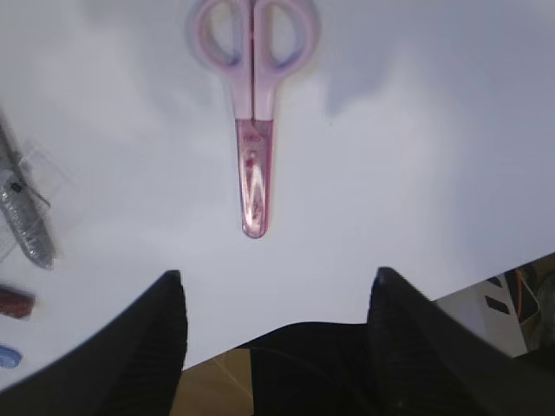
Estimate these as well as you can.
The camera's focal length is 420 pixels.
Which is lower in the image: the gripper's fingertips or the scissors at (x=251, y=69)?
The gripper's fingertips.
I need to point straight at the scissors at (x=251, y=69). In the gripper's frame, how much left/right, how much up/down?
Left by 0.3 in; up by 1.7 in.
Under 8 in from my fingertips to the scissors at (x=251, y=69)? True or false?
True.
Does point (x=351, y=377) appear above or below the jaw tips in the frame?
Below.
